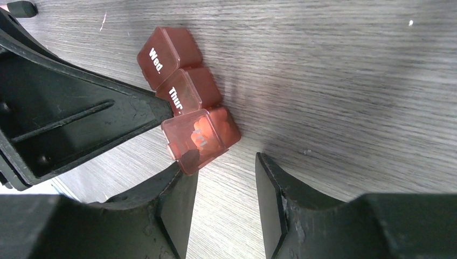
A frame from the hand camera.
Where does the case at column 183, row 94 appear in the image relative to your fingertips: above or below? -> above
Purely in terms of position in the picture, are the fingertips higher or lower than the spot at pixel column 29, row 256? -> higher
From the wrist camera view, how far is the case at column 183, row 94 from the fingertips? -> approx. 0.05 meters
